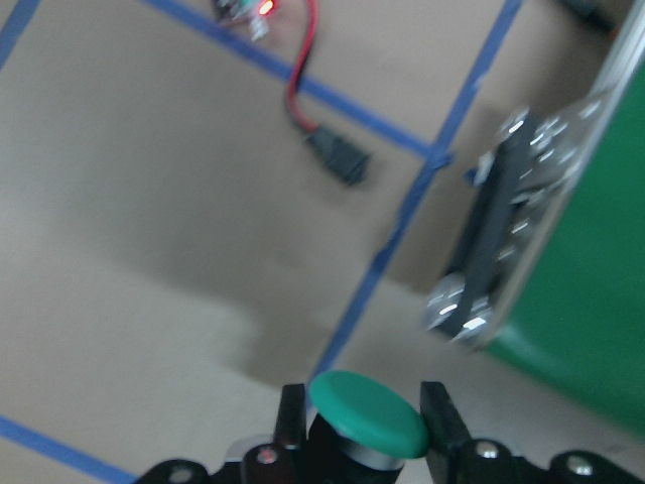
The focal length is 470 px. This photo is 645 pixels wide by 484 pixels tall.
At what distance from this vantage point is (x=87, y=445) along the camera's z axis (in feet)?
0.84

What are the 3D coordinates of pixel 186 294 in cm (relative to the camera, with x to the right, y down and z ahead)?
(-7.8, 2.9, 26.3)

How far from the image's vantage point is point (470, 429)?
283 mm

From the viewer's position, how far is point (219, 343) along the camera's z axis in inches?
10.43

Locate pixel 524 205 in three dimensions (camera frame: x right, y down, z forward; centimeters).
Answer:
(9.5, -1.9, 22.4)

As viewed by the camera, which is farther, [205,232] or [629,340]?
[205,232]

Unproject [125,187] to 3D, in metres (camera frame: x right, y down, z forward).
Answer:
(-0.111, -0.032, 0.259)

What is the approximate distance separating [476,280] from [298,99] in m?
0.14

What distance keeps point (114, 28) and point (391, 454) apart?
10.13 inches

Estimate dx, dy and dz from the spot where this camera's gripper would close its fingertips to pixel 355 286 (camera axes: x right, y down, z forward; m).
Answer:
(0.005, -0.032, 0.114)

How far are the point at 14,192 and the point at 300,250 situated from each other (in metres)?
0.16

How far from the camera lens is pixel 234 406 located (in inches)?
10.48

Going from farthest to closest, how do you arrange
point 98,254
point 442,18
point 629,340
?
point 442,18 → point 98,254 → point 629,340

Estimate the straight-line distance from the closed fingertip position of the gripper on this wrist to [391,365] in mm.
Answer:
121

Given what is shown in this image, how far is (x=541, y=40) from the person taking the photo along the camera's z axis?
0.29m

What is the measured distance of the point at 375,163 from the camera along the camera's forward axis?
10.84 inches

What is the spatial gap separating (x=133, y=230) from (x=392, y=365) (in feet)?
0.55

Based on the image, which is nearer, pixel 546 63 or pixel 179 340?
pixel 179 340

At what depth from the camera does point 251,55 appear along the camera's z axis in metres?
0.27

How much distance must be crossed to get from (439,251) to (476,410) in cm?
10.0

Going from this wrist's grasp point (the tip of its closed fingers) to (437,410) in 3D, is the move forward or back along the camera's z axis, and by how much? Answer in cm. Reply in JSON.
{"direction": "back", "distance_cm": 2.4}

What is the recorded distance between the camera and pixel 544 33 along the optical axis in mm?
287

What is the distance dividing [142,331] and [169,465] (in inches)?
6.64

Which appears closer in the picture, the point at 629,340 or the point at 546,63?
the point at 629,340

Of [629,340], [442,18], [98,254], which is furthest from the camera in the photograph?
[442,18]

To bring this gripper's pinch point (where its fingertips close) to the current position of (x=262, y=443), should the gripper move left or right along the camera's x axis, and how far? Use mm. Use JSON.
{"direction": "left", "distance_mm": 28}

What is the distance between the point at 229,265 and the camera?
10.45 inches
